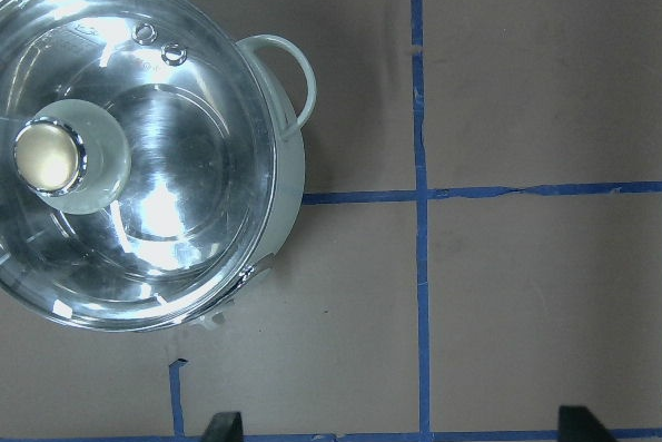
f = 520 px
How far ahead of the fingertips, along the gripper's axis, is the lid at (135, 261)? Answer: ~0.260 meters
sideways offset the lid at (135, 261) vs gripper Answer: Left 0.193 meters
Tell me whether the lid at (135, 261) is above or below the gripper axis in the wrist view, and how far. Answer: Up 0.007 meters
